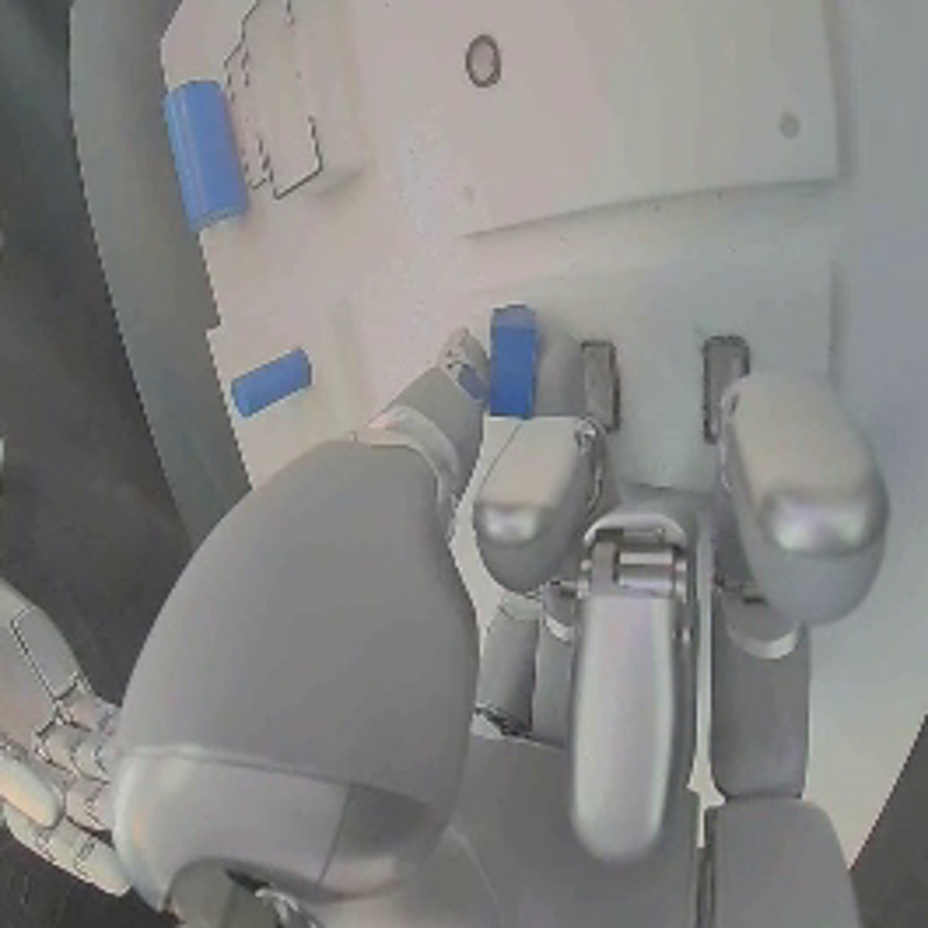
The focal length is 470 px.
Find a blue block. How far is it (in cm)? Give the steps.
Position in the image: (197, 120)
Edges: (189, 87), (220, 219)
Size in pixels = √((220 − 189)² + (219 − 87)²) = 136 px
Physical size ≈ 6.2 cm
Distance from the camera = focal length × physical size / size in pixels = 470 × 6.2 / 136 = 21.4 cm
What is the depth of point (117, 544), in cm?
90.3
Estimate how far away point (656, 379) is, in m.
0.121
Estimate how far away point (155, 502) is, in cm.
95.5
